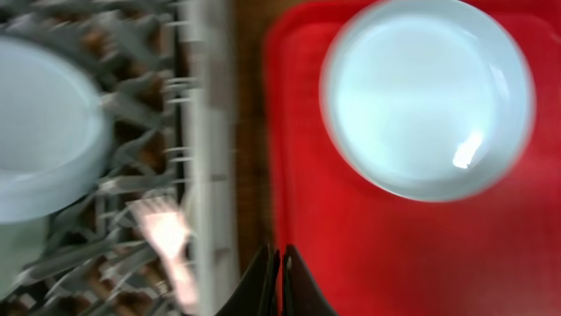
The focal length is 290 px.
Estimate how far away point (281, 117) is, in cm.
26.7
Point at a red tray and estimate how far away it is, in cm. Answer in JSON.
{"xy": [406, 257], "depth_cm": 26.3}
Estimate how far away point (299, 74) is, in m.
0.27
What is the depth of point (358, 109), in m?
0.27
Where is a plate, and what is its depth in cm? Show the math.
Pixel: (427, 86)
Edges: (322, 103), (533, 98)
Span in pixels = sqrt((533 - 322)^2 + (103 - 98)^2) = 211 px
Physical span: about 20.0 cm
Distance from the camera = focal length * physical span / span in pixels = 290 * 20.0 / 211 = 27.5 cm
